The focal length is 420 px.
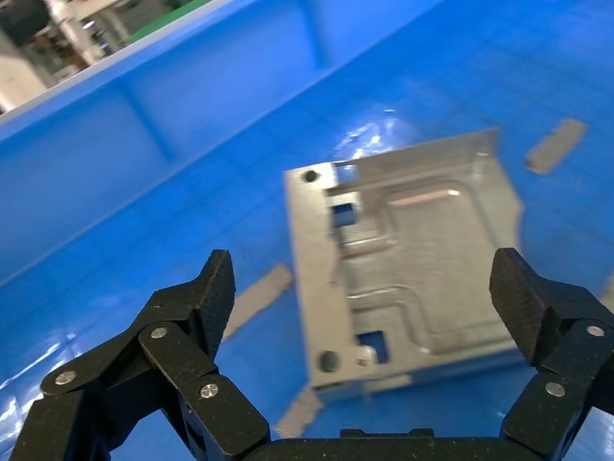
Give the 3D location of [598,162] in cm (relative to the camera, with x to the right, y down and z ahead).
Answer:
(23.5, -5.5, 32.2)

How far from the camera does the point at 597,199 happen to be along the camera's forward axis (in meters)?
0.301

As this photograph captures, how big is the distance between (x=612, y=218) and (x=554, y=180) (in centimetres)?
5.2

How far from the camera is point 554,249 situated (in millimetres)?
286

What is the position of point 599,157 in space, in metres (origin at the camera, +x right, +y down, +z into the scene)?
(0.238, -0.059, 0.324)

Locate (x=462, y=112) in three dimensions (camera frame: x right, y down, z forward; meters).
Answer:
(0.149, -0.112, 0.390)

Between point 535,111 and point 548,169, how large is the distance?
0.073 m

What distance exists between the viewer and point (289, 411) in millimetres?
267

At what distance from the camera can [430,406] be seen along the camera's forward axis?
24.7cm

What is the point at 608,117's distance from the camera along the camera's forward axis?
346 millimetres

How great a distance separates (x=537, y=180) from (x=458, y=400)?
19.0 centimetres

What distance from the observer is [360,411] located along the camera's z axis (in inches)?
10.09

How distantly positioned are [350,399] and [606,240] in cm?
21.0

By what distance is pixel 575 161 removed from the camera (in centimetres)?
32.7

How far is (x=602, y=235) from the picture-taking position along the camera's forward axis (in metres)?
0.283

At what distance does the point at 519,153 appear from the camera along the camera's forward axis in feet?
1.135

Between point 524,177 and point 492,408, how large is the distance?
188 millimetres
